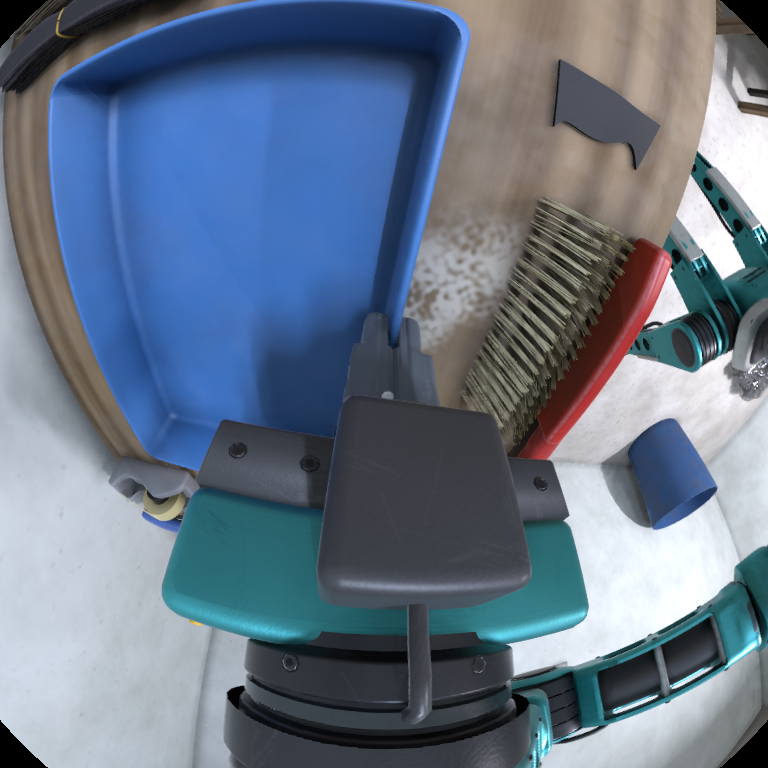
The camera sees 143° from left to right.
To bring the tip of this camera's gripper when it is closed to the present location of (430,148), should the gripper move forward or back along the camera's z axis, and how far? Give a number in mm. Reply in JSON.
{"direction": "back", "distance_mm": 72}

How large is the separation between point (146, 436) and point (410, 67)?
1.055 feet

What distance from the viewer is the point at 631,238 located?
0.438ft

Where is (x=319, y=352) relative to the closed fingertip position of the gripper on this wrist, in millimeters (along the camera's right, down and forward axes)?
(-46, 2, 47)

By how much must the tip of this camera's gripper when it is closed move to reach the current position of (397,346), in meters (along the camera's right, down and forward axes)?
(0.003, 0.008, -0.028)

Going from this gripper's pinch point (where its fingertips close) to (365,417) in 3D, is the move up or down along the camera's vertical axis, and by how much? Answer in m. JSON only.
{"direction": "down", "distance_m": 0.029}

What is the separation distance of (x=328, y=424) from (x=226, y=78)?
0.836 ft

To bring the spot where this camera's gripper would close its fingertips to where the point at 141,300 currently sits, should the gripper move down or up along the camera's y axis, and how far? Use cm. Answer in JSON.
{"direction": "up", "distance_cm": 3.8}

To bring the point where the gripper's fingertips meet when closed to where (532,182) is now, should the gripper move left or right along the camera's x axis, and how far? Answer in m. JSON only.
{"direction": "right", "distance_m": 0.076}

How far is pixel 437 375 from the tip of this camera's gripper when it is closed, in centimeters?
7.3

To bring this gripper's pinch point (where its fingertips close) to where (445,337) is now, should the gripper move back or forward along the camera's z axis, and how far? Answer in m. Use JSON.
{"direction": "forward", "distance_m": 0.040}

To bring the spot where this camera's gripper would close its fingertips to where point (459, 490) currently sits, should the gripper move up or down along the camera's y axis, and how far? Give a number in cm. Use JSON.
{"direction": "down", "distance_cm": 4.0}

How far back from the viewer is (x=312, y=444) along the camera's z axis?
0.236ft

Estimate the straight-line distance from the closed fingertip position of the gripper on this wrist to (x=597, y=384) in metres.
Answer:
0.140

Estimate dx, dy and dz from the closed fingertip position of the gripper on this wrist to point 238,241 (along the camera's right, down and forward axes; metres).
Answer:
(-0.086, -0.059, -0.006)

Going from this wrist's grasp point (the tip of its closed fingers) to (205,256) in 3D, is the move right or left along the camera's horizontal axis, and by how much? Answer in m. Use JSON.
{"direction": "left", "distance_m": 0.111}

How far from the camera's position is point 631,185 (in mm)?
112

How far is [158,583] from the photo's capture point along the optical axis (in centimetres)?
47.3

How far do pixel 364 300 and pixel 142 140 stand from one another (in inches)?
7.02

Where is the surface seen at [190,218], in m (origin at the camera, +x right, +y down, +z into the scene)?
(-0.114, -0.098, 0.138)
